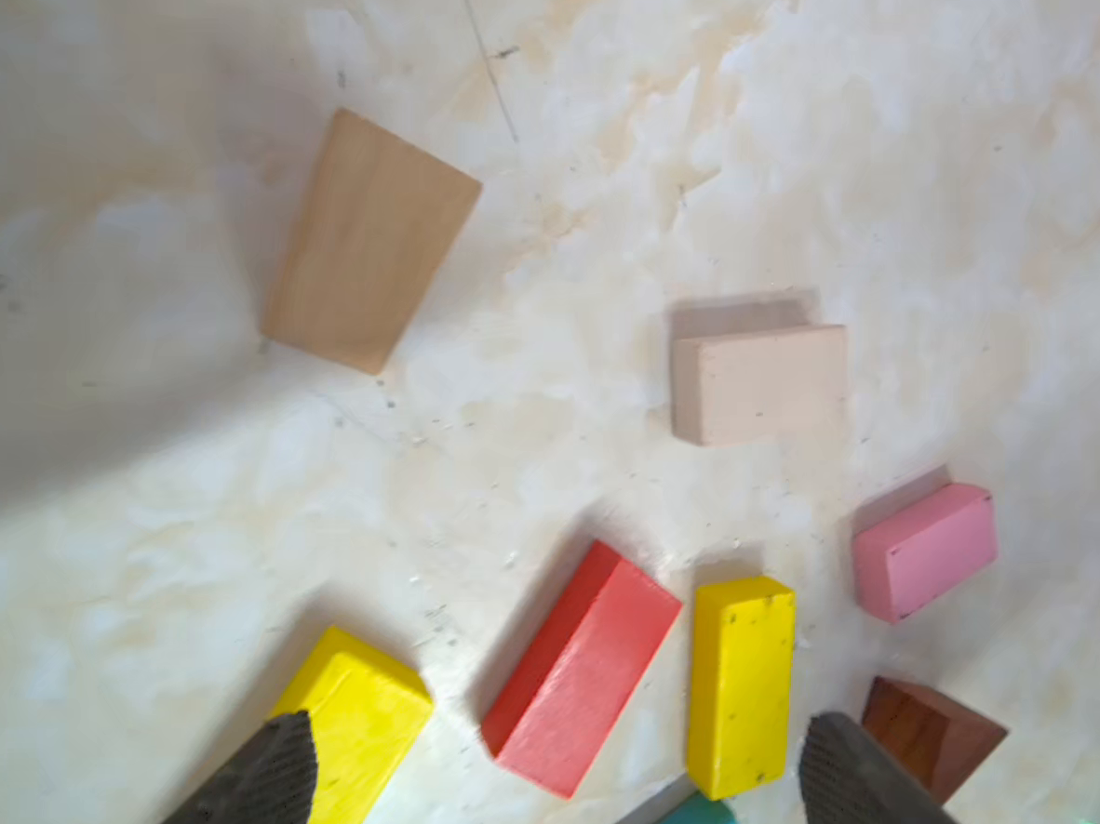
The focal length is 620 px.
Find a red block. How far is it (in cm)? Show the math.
Pixel: (546, 727)
Edge pixels: (532, 642), (628, 700)
Size in the image = √((628 - 532)² + (700 - 642)²) = 112 px
Physical size ≈ 3.1 cm
Depth = focal length · physical size / size in the image = 620 · 3.1 / 112 = 17.2 cm
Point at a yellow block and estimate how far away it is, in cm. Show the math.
Pixel: (744, 615)
Edge pixels: (690, 686), (789, 691)
Size in the image = √((789 - 690)² + (691 - 686)²) = 99 px
Physical size ≈ 3.2 cm
Depth = focal length · physical size / size in the image = 620 · 3.2 / 99 = 20.0 cm
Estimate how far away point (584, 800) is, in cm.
19.2
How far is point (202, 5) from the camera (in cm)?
12.9
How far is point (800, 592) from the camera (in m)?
0.223
